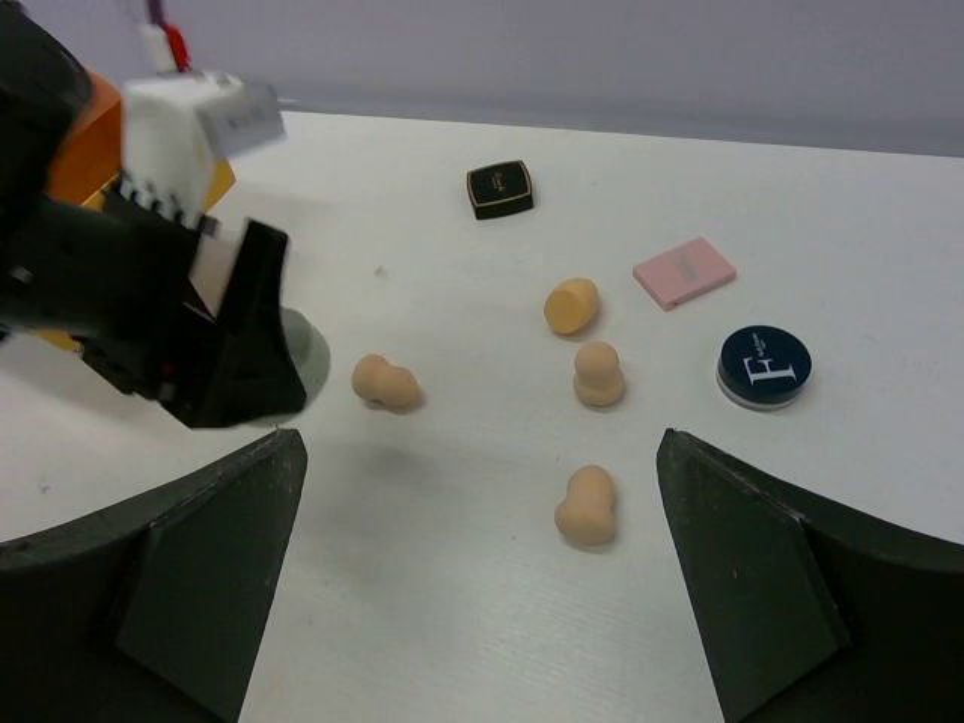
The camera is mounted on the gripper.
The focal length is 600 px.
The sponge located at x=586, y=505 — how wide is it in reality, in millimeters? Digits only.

38

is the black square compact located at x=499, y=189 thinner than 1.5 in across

No.

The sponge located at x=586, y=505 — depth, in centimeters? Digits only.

39

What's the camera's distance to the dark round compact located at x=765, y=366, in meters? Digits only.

0.43

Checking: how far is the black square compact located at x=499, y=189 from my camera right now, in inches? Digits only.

24

